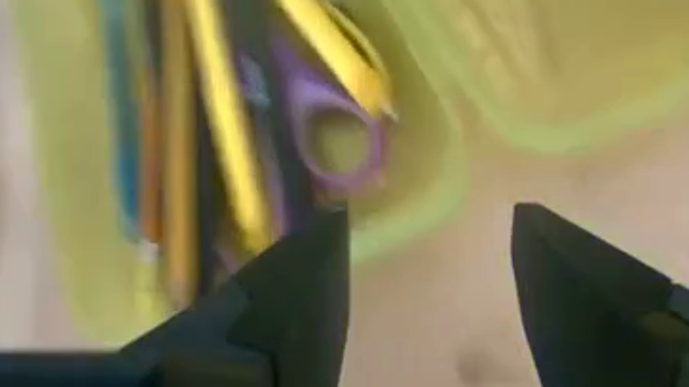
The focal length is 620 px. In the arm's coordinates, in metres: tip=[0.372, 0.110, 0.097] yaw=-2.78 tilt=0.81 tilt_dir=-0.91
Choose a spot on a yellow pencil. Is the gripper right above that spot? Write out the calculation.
Yellow pencil: at (211, 44)
Where the gripper would land: (500, 310)
Gap right in the image ≈ -0.099 m
Gap up in the image ≈ 0.098 m
Image right, in the arm's axes = (cos(yaw), sin(yaw)) = (cos(-2.78), sin(-2.78)) = (-0.935, -0.354)
Image up, in the arm's axes = (-sin(yaw), cos(yaw)) = (0.354, -0.935)
Move = gap right * image right + gap up * image up = -0.099 * (-0.935, -0.354) + 0.098 * (0.354, -0.935) = (0.127, -0.057) m
Target = tip + move = (0.372, 0.110) + (0.127, -0.057) = (0.499, 0.053) m
Length of the move = sqrt(0.127^2 + (-0.057)^2) = 0.139 m
Lined up (within 0.02 m)? 0.139 >= 0.02, so no
